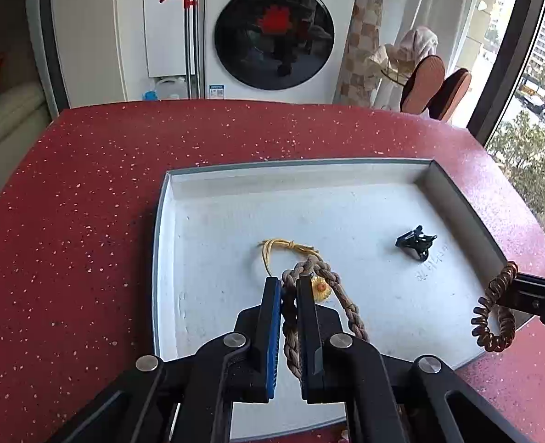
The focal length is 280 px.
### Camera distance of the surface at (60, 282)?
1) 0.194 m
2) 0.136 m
1

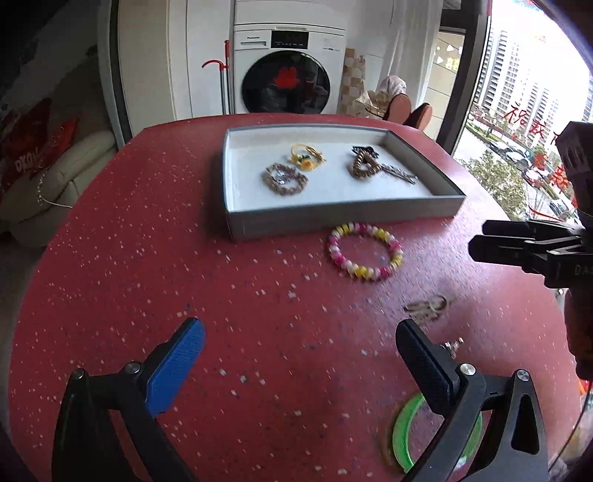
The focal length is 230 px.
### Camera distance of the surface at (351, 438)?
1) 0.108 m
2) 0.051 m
1

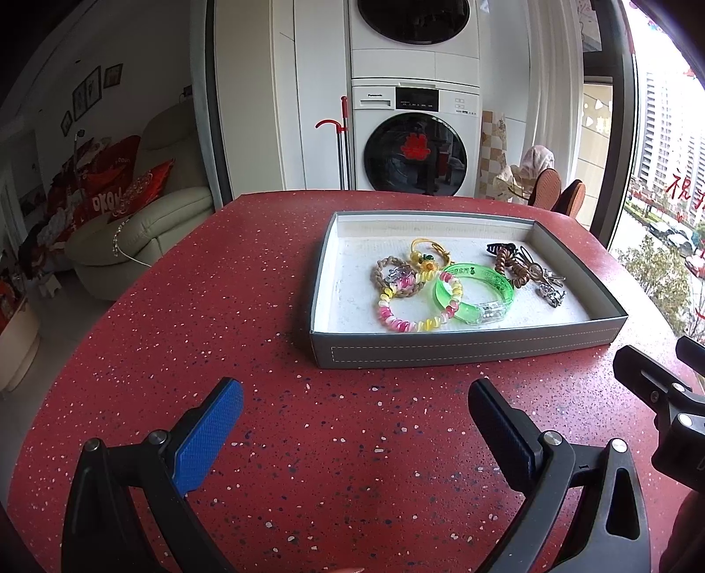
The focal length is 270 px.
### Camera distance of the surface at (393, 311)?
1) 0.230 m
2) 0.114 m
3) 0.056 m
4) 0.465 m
1

